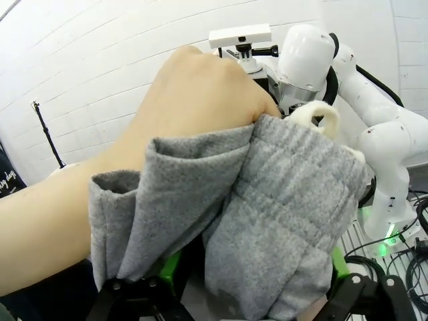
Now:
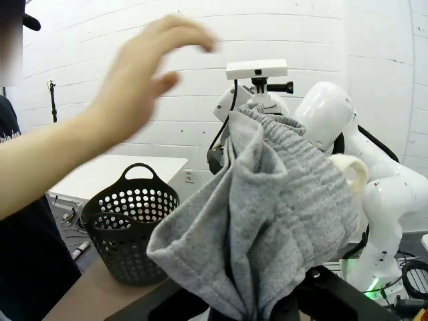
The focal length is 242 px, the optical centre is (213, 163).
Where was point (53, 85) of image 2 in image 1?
[37, 104]
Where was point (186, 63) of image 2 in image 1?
[161, 46]
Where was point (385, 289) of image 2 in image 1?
[403, 233]
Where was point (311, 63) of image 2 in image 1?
[286, 17]
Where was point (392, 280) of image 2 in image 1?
[409, 223]
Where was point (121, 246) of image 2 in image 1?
hidden
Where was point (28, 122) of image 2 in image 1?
[23, 146]
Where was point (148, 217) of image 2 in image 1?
hidden
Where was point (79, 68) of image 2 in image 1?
[59, 79]
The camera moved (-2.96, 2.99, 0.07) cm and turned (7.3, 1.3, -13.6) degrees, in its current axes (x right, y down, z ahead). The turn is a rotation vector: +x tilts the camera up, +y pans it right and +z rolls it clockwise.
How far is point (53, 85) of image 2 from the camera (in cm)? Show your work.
Same point in image 1: (37, 104)
Lens distortion: too large to triangulate
Estimated depth ≈ 148.3 cm
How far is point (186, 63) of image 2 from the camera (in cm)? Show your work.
Same point in image 1: (161, 46)
Lens distortion: too large to triangulate
Estimated depth ≈ 166.8 cm
